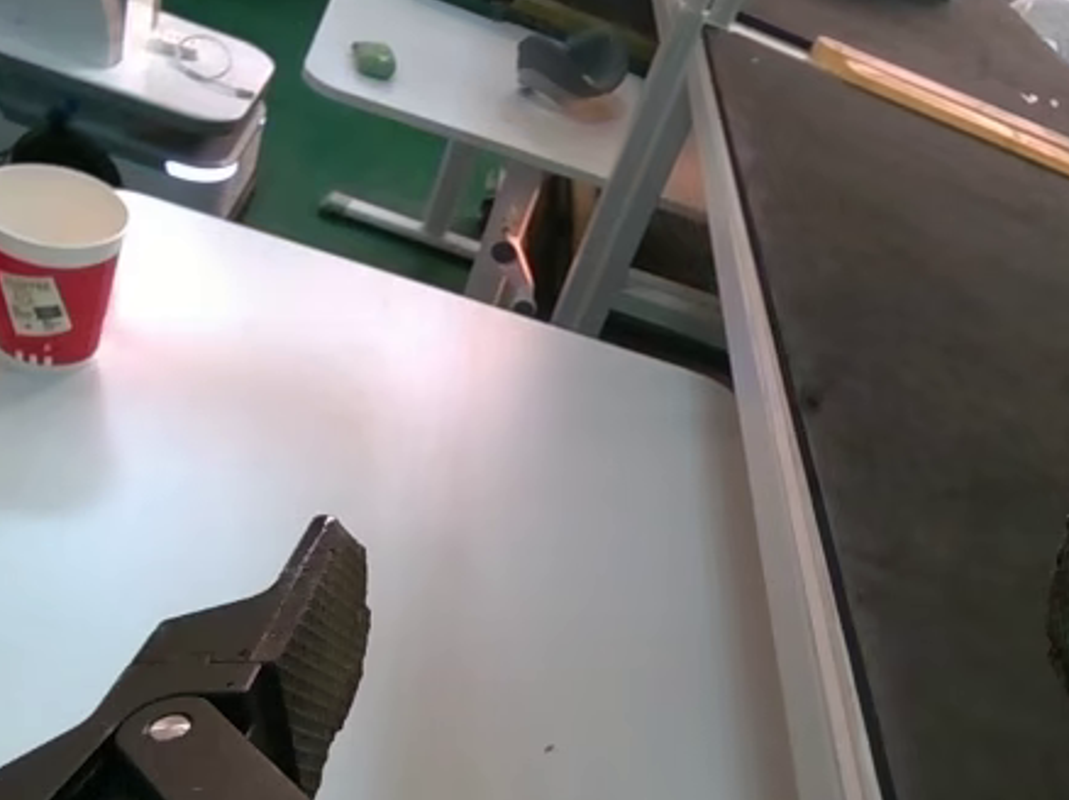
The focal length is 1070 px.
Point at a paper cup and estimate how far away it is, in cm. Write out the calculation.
Position in the image: (47, 210)
Endpoints: (48, 167), (48, 364)
Span in pixels = 364 − 167 = 197 px
Actual span ≈ 11.9 cm
Depth = focal length × actual span ÷ span in pixels = 1070 × 11.9 ÷ 197 = 64.6 cm
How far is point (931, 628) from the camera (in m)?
0.425
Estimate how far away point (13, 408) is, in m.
0.637
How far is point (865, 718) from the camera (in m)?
0.376
